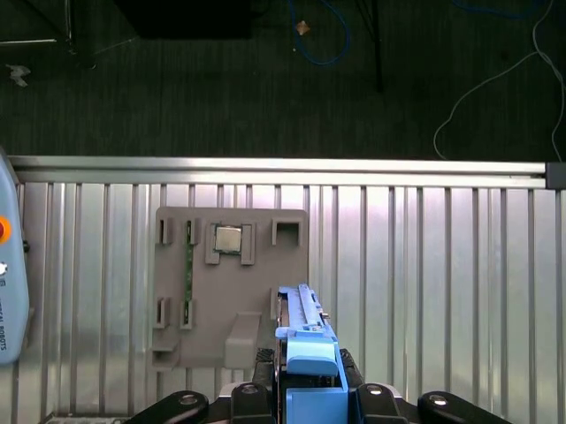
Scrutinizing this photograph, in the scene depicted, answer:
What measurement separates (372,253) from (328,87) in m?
0.987

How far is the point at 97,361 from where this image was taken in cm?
47.5

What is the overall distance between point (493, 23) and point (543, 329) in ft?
4.342

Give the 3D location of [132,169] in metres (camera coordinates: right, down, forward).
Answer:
(-0.210, -0.065, 0.484)

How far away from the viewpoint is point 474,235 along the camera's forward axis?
489 millimetres

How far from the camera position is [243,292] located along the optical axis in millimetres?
471

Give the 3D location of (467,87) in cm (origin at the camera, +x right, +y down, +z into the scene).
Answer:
(70.6, -49.1, 132.7)

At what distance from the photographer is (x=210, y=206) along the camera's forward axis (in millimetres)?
482

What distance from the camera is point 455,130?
1.319 m

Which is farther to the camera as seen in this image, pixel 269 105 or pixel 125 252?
pixel 269 105

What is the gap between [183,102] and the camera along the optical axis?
1.304 m

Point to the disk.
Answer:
(303,324)

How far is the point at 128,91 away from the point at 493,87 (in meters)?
1.389

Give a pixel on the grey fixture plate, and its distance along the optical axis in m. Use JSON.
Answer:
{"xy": [202, 304], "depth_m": 0.470}

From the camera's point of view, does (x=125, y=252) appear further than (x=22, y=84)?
No

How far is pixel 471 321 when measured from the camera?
485 mm

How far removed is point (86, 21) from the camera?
51.46 inches

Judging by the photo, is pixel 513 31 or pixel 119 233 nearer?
pixel 119 233

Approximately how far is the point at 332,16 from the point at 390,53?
264 mm
